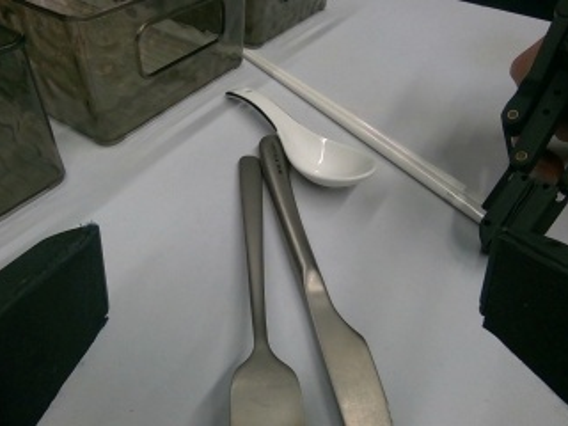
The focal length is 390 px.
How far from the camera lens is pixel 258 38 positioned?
340mm

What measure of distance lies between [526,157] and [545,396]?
0.107m

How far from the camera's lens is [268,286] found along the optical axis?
180mm

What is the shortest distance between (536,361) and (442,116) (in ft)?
0.845

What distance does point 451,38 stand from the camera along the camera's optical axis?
40.5cm

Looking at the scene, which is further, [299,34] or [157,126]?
[299,34]

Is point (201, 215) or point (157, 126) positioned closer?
point (201, 215)

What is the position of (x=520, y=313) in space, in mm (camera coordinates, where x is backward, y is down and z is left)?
(-78, 20, -46)

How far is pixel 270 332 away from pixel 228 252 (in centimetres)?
4.6

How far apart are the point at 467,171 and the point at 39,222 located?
255mm

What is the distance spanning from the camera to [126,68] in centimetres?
21.5

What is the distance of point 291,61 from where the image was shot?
0.334m

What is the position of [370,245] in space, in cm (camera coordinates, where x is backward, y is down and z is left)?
(-20.4, 1.7, -4.4)

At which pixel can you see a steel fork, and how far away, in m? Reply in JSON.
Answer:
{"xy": [254, 267], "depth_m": 0.183}

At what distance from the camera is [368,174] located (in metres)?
0.218

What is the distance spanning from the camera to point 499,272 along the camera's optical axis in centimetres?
8.1

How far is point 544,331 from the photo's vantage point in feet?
0.243

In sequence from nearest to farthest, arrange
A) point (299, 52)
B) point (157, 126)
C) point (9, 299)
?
point (9, 299) < point (157, 126) < point (299, 52)

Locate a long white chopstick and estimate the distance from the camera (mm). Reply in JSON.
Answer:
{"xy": [362, 134], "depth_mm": 272}

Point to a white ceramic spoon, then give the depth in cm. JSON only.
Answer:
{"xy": [327, 160], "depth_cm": 24.9}
